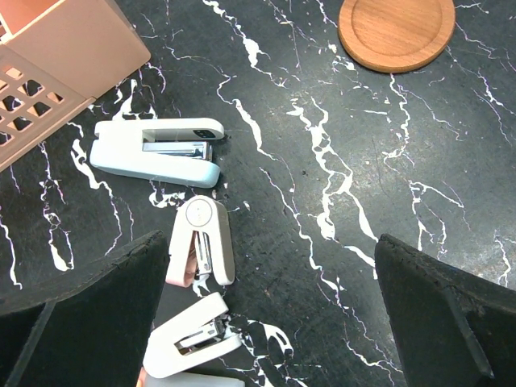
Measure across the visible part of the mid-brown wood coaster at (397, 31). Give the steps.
Actual size ≈ 8.5 cm
Opposite edges: (339, 36), (451, 36)
Size in the image = 451 - 339 = 112 px
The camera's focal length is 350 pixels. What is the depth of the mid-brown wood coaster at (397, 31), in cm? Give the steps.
Distance from the camera = focal length * actual size / size in the image = 350 * 8.5 / 112 = 26.6 cm
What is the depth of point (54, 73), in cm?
26.6
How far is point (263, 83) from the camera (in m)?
0.29
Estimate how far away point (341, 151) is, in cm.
26.9
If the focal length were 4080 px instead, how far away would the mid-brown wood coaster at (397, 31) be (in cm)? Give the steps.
Distance from the camera = focal length * actual size / size in the image = 4080 * 8.5 / 112 = 309.6 cm
